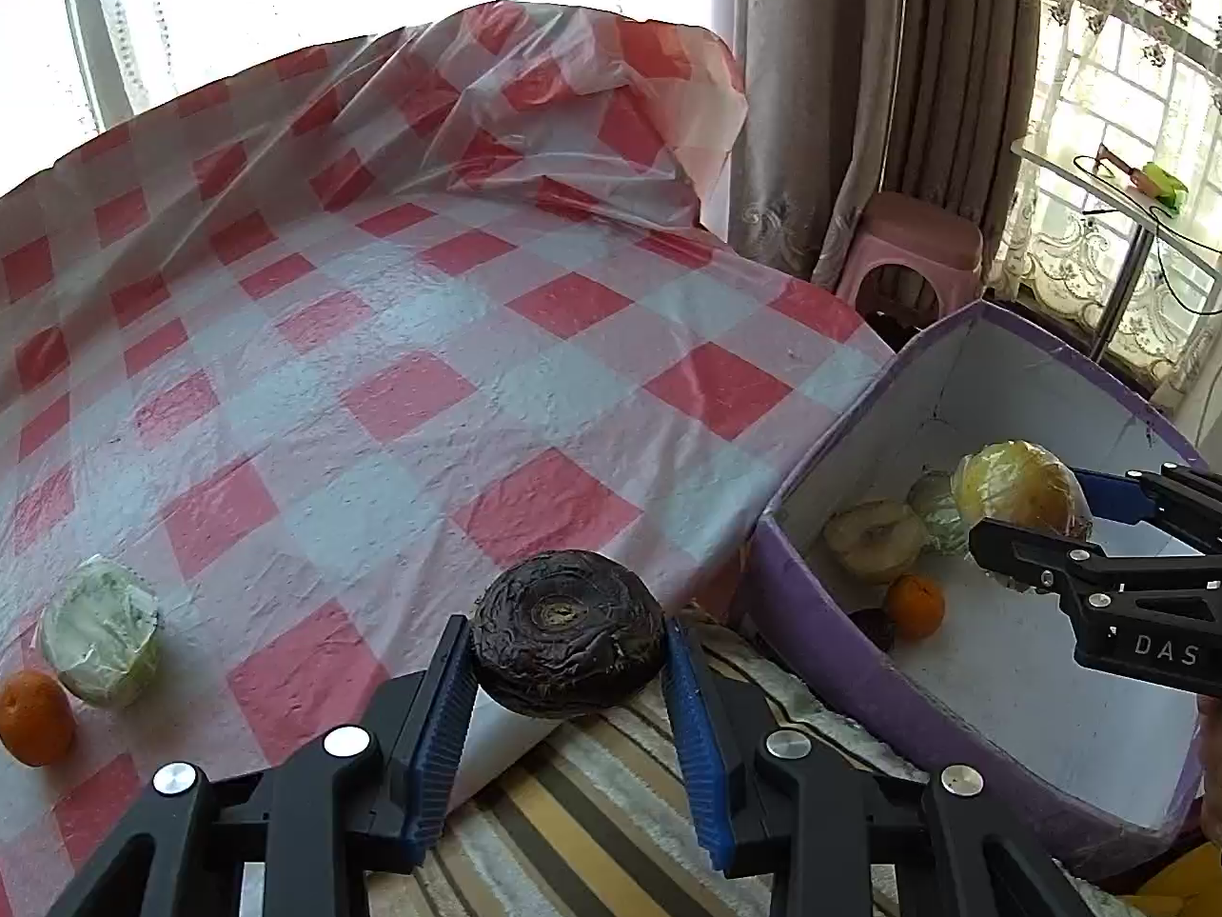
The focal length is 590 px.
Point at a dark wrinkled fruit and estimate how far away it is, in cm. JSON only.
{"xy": [565, 645], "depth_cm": 10.6}
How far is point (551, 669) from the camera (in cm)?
10.2
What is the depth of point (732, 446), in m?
0.253
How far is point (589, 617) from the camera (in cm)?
11.1
